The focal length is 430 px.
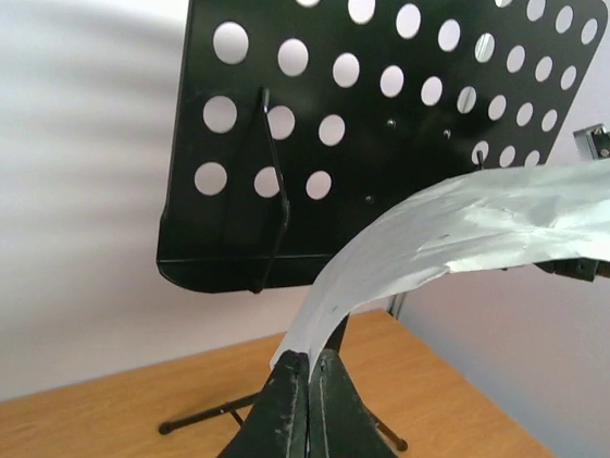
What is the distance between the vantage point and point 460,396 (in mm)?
871

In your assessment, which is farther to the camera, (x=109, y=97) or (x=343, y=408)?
(x=109, y=97)

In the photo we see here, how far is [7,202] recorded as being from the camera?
553 millimetres

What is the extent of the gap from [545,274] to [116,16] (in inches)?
32.82

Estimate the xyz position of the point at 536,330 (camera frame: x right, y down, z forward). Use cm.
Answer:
(45.7, 19.9, 83.4)

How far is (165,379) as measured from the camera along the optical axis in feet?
2.539

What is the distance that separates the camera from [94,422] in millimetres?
667

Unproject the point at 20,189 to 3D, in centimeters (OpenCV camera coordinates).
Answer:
(-37.4, -5.1, 55.4)

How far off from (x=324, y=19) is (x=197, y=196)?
141mm

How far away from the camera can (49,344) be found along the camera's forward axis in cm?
67.4

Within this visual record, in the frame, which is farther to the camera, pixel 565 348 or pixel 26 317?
pixel 565 348

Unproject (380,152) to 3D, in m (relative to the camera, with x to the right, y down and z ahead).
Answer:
(0.060, -0.061, 0.339)

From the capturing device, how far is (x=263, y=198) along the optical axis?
0.304 meters

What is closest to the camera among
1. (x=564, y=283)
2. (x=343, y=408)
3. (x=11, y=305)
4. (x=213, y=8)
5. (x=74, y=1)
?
(x=343, y=408)

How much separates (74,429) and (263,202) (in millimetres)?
574

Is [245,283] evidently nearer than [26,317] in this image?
Yes

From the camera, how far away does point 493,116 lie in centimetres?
38.5

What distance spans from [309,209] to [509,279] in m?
0.700

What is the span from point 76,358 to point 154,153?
0.373m

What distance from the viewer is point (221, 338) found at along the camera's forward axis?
2.846ft

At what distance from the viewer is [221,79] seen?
0.255 metres

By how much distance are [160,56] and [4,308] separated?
1.392ft

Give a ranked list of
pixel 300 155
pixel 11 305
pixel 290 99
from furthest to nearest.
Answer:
pixel 11 305 → pixel 300 155 → pixel 290 99
